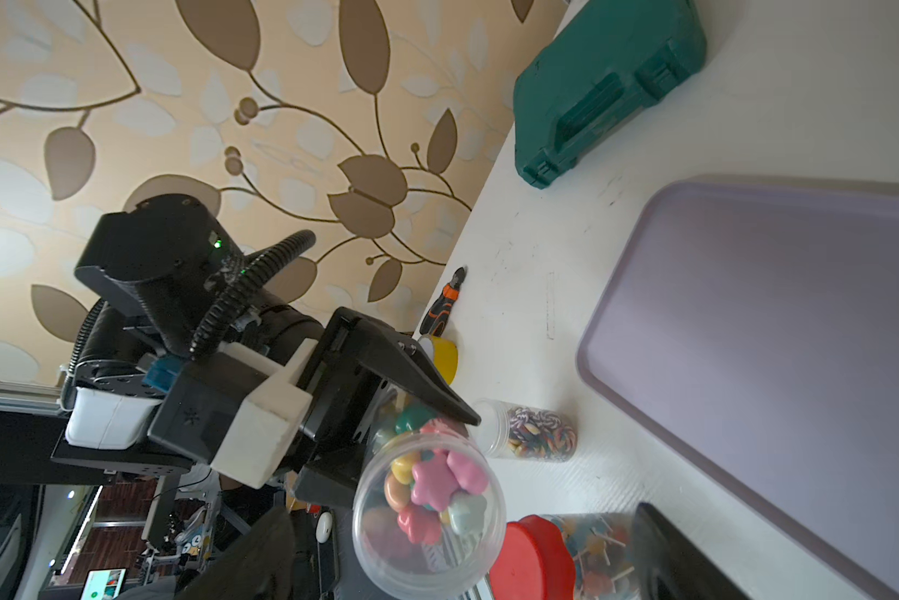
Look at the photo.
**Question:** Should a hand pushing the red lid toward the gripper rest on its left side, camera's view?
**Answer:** no

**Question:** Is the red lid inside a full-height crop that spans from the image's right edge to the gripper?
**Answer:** yes

